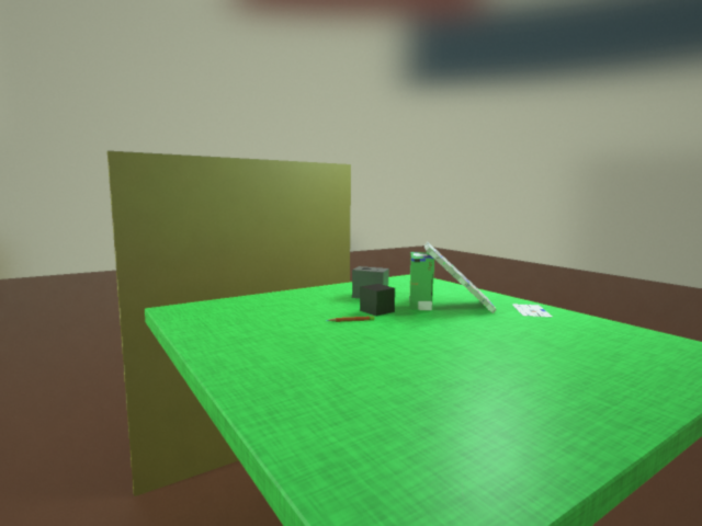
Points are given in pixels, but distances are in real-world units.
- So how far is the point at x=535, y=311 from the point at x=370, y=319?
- approximately 341 mm
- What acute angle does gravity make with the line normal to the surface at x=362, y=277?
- approximately 90 degrees
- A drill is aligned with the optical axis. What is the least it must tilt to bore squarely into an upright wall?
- approximately 9 degrees
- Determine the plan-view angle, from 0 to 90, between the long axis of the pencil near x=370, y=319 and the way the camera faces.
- approximately 79 degrees
